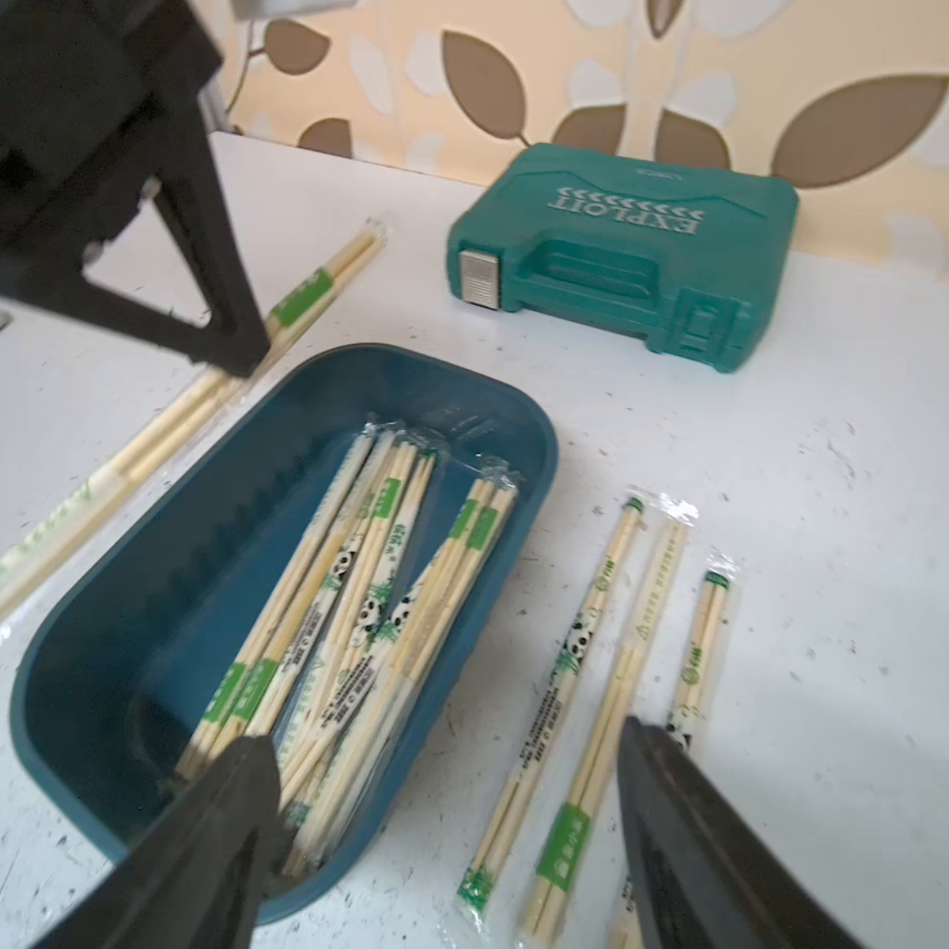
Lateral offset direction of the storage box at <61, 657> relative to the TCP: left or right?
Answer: Easy: left.
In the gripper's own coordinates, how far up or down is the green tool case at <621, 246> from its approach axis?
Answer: Move 48 millimeters up.
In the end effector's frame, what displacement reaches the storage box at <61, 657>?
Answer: Shift 163 millimeters left, 82 millimeters down and 106 millimeters forward.
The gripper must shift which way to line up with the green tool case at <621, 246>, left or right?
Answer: Hmm, right.
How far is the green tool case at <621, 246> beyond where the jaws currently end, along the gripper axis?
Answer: Still 366 millimeters.
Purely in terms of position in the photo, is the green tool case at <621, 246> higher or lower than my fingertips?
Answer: The green tool case at <621, 246> is higher in the photo.
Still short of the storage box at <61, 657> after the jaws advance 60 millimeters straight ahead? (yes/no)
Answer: yes
